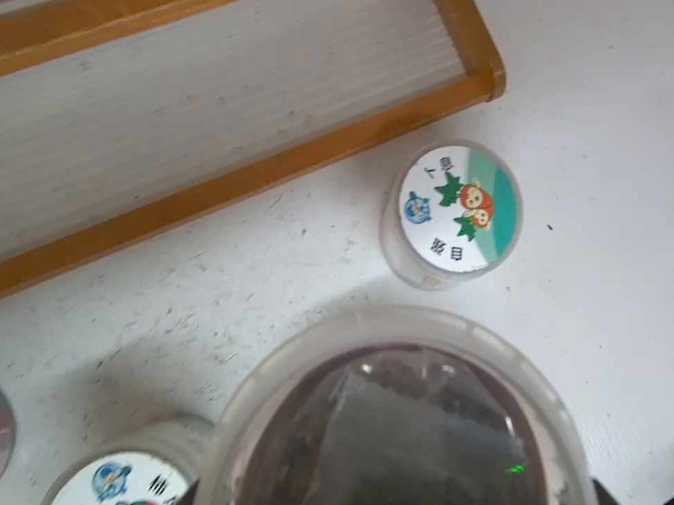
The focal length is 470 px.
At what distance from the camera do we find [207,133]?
37.0 centimetres

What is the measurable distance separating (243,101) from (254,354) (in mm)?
182

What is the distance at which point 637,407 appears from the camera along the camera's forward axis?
0.34 meters

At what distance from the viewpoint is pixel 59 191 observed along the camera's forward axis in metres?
0.36

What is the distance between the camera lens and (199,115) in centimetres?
37.2

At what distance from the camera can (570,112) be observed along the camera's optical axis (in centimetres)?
37.5

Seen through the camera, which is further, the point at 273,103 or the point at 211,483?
the point at 273,103

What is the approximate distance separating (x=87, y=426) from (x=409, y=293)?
235 millimetres

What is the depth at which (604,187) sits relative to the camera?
36.5 cm

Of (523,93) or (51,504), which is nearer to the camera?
(51,504)

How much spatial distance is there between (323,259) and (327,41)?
169mm

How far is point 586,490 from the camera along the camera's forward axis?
0.235 feet

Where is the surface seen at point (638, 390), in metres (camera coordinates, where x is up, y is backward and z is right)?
(-0.102, -0.342, 0.239)

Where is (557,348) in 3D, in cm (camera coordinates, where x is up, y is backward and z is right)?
(-7.0, -34.6, 17.3)

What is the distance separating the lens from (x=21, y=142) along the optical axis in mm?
368

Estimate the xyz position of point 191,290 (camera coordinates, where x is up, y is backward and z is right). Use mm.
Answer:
(-25, -353, -102)

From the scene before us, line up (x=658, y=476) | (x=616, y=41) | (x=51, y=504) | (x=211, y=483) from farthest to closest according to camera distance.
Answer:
(x=616, y=41) → (x=658, y=476) → (x=51, y=504) → (x=211, y=483)

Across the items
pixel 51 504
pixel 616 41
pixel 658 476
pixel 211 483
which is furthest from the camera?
pixel 616 41

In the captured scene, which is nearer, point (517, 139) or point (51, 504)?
point (51, 504)

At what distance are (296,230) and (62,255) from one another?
0.512ft

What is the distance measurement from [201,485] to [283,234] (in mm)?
285

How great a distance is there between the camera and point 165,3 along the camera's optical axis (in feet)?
0.70

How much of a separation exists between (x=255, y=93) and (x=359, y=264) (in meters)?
0.15
